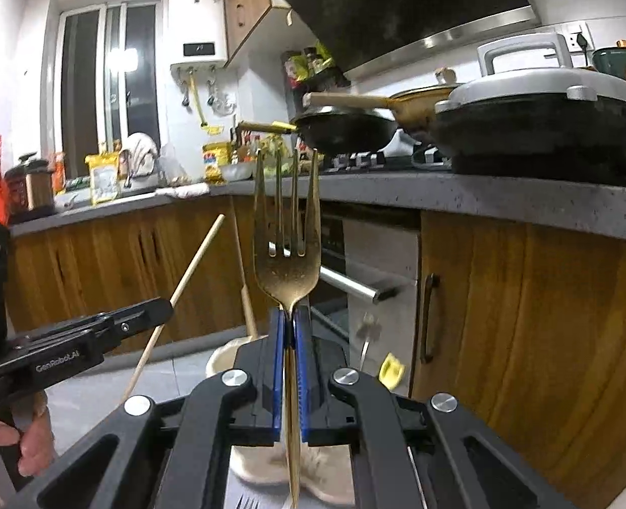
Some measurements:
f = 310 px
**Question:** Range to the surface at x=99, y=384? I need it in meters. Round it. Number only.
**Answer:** 1.10

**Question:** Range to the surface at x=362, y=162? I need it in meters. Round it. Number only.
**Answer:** 0.95

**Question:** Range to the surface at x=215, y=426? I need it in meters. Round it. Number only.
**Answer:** 0.06

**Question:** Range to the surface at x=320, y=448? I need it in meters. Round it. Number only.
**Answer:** 0.22

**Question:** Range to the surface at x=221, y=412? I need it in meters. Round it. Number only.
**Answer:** 0.07

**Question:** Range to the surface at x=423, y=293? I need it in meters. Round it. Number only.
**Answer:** 0.45

